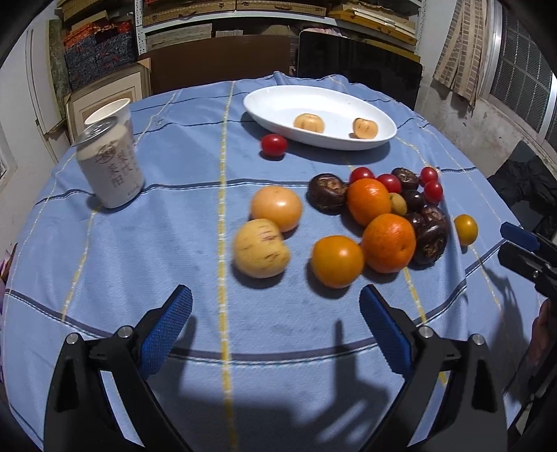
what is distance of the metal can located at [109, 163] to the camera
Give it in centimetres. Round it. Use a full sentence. In camera coordinates, the metal can located at [109, 163] has a depth of 15 centimetres.
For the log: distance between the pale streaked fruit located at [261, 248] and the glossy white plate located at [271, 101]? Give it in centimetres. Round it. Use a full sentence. The pale streaked fruit located at [261, 248] and the glossy white plate located at [271, 101] are 33 centimetres apart.
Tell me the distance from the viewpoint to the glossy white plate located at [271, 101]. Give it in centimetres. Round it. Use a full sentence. From the lens, the glossy white plate located at [271, 101] is about 35 centimetres away.
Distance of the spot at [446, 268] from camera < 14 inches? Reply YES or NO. YES
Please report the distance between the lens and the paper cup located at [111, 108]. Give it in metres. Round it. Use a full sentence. Seen from the camera, the paper cup located at [111, 108] lies at a depth of 0.20 metres.
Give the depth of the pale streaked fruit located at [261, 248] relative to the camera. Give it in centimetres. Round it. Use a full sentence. The pale streaked fruit located at [261, 248] appears at a camera distance of 13 centimetres.
